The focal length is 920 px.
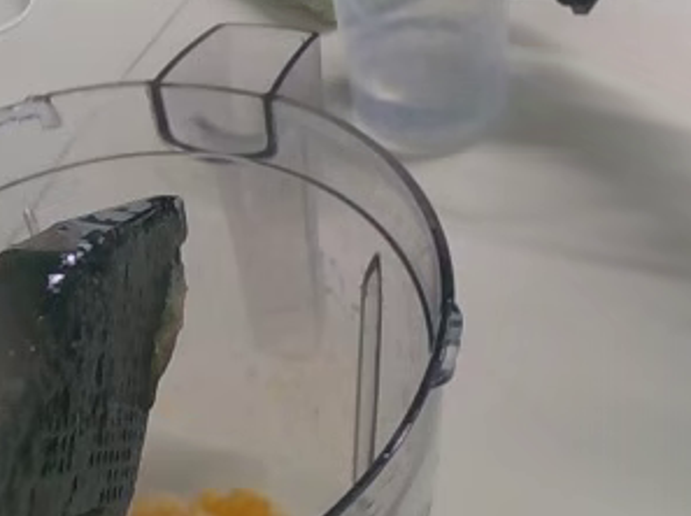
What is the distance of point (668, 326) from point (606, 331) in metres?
0.027

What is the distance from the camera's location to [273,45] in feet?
0.777

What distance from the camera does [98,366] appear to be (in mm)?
80

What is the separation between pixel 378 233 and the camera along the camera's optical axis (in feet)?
0.646

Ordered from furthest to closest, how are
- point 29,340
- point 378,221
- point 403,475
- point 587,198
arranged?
point 587,198 > point 378,221 > point 403,475 > point 29,340

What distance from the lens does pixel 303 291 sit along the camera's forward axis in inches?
9.06

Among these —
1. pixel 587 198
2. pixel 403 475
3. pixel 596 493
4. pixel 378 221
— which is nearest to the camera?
pixel 403 475

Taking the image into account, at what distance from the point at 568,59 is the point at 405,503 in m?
0.400

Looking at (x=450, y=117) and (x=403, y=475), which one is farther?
(x=450, y=117)

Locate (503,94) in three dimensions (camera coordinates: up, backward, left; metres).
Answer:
(0.087, -0.475, -0.083)

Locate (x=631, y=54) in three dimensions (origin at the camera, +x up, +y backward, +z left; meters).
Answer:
(0.119, -0.514, -0.166)

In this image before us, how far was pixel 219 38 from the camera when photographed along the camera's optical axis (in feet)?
0.776

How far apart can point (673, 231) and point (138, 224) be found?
0.365 metres

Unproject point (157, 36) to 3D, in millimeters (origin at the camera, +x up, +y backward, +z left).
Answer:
(134, -544, 113)

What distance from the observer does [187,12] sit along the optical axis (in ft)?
1.838

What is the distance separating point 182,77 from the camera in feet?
0.717

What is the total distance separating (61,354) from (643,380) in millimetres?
319

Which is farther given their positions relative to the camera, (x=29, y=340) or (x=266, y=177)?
(x=266, y=177)

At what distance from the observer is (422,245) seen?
178 mm

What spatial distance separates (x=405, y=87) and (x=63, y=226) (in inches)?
14.81

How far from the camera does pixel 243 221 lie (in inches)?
8.84

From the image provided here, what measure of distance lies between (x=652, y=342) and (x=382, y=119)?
0.572ft
